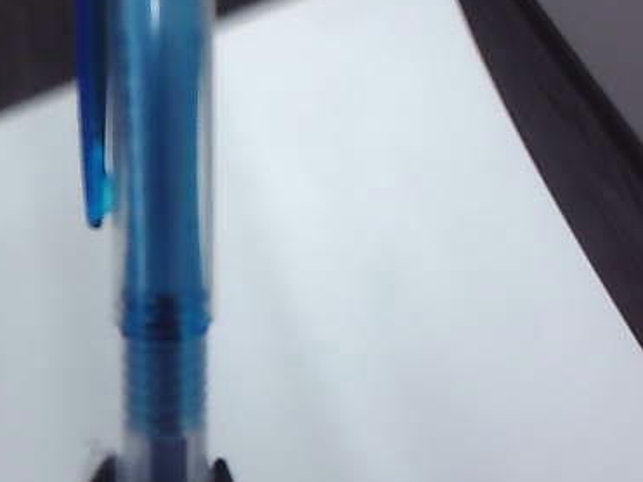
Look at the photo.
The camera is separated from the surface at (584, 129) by 131 centimeters.
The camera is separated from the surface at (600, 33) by 115 centimeters.
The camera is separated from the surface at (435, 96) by 49 centimeters.
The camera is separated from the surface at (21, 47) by 164 centimeters.
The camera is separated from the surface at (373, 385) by 42 centimeters.
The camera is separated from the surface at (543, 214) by 44 centimeters.
